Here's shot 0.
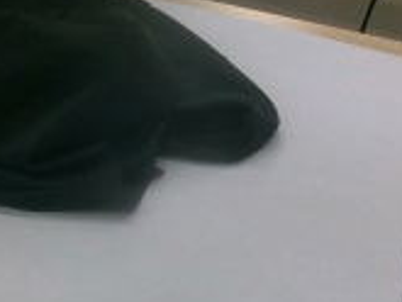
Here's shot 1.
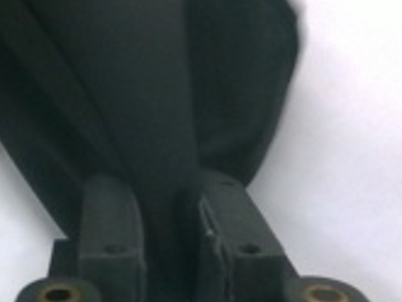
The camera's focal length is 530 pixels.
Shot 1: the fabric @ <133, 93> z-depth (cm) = 11.7
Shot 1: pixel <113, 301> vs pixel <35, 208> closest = pixel <113, 301>
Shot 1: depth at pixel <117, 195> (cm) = 9.4
